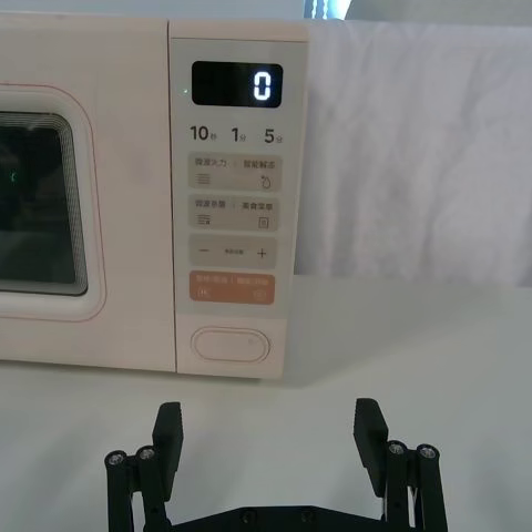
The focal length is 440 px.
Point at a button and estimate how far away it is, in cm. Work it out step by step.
Pixel: (227, 344)
Edges: (191, 342), (269, 346)
Size in pixels = sqrt((269 - 191)^2 + (346 - 342)^2) = 78 px
True size ≈ 5.8 cm
Depth = focal length * true size / size in pixels = 440 * 5.8 / 78 = 32.7 cm
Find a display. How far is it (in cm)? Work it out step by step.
Pixel: (220, 83)
Edges: (192, 82), (282, 86)
Size in pixels = sqrt((282 - 192)^2 + (86 - 82)^2) = 90 px
True size ≈ 5.2 cm
Depth = focal length * true size / size in pixels = 440 * 5.2 / 90 = 25.4 cm
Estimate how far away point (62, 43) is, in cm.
24.9
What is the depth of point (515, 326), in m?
0.453
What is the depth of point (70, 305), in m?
0.318
